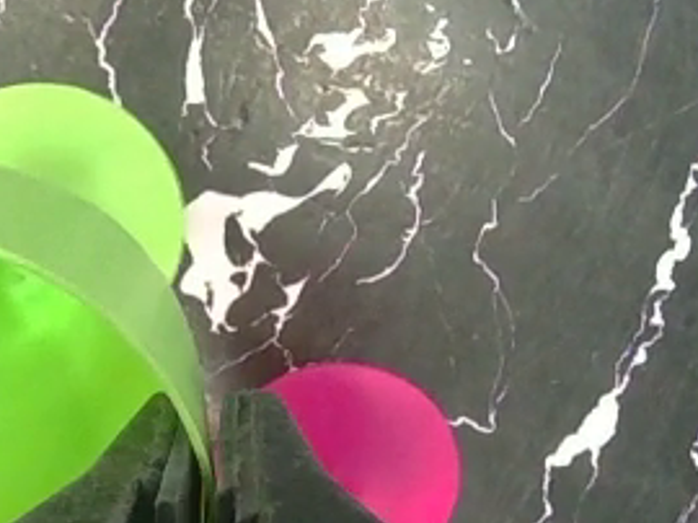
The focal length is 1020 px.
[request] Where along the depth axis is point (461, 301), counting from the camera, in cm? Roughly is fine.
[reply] Measured from the camera, point (461, 301) is 30 cm away.
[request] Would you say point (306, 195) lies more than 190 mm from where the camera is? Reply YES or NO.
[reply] YES
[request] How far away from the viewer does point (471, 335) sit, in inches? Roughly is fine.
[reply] Point (471, 335) appears at a camera distance of 12 in.
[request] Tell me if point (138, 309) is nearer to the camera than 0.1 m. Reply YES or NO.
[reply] NO
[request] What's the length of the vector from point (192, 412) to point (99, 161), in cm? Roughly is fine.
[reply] The segment joining point (192, 412) and point (99, 161) has a length of 16 cm.
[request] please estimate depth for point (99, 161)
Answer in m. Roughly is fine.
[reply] The distance from the camera to point (99, 161) is 0.26 m.
